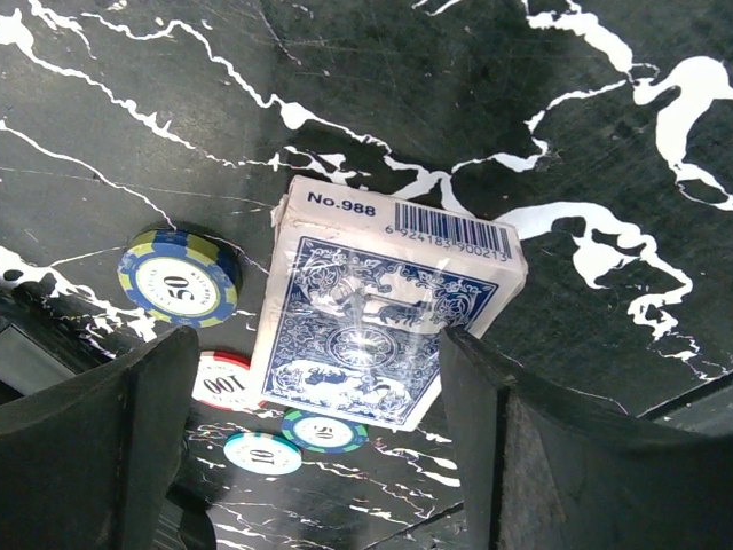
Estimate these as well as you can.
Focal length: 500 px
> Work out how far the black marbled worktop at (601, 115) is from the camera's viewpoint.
~0.120 m.
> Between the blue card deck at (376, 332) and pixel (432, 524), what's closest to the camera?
The blue card deck at (376, 332).
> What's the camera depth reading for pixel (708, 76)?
~0.112 m.
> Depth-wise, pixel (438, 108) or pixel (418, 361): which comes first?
Pixel (438, 108).
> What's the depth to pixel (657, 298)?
~0.160 m.
